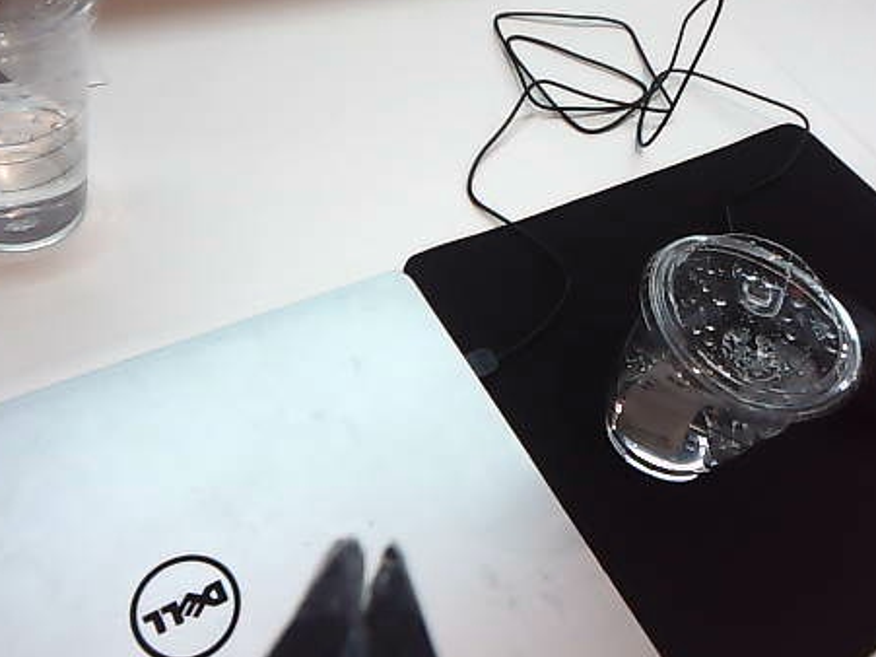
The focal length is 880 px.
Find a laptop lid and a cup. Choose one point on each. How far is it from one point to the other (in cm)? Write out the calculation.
Laptop lid: at (68, 496), depth ≈ 35.8 cm
Cup: at (729, 358), depth ≈ 37.0 cm
Offset in the image plane ≈ 27.6 cm
Depth offset = 37.0 − 35.8 = 1.2 cm
Total distance = √(offset in the image plane² + depth offset²) = √(27.6² + 1.2²) = 27.6 cm
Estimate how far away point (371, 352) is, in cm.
43.6
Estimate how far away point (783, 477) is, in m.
0.46
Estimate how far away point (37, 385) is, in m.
0.41
